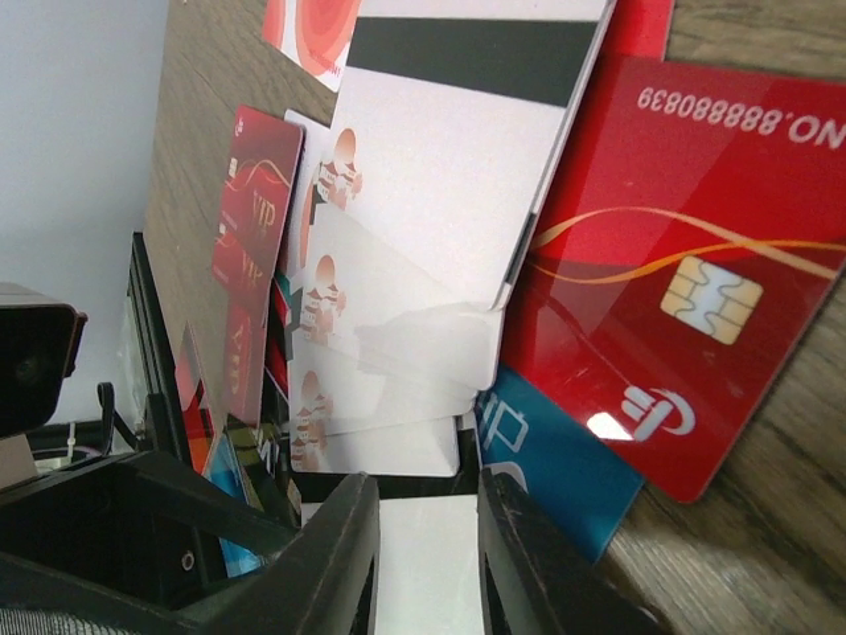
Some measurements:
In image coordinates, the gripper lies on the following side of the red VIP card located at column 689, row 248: left.
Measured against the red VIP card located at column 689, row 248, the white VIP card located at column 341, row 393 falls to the left in the image.
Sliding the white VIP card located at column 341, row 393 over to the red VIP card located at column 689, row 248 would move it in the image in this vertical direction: up.
